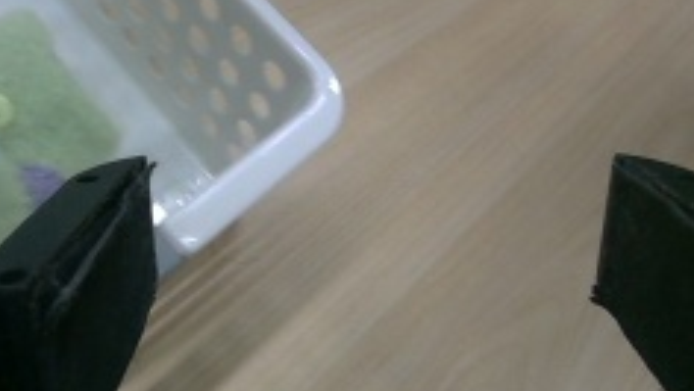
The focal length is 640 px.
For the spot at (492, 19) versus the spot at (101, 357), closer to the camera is the spot at (101, 357).
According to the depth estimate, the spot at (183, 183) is 236 mm from the camera.
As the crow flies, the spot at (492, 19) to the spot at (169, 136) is 191 mm.
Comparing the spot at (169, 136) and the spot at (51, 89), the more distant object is the spot at (169, 136).
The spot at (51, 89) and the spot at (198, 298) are 84 mm apart.
